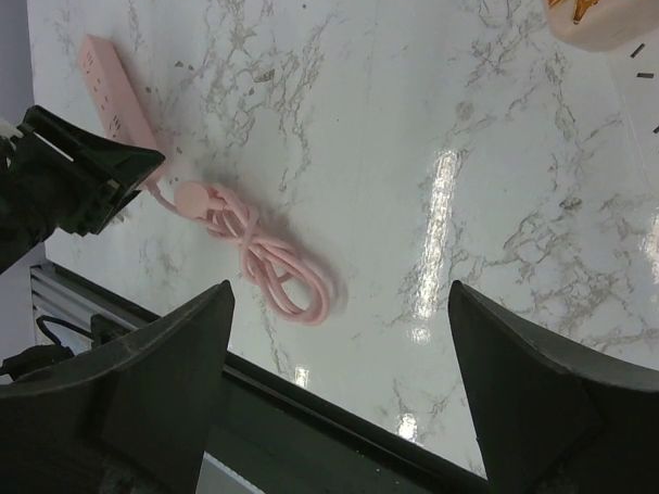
<question>Sweeping the gripper from the image's left edge toward its right edge, which object does it meet first, the pink power strip at (114, 98) or the white plastic power strip at (653, 67)?
[A] the white plastic power strip
[B] the pink power strip</question>
<answer>[B] the pink power strip</answer>
<question>If the pink power strip at (114, 98) is ranked as more distant from the camera than the white plastic power strip at (653, 67), is that ranking correct or wrong?
[A] wrong
[B] correct</question>
<answer>[B] correct</answer>
<question>If the arm picks up the white plastic power strip at (653, 67) and sets it down on the pink power strip at (114, 98), is its sideways motion in the image rightward?
[A] yes
[B] no</question>
<answer>[B] no</answer>
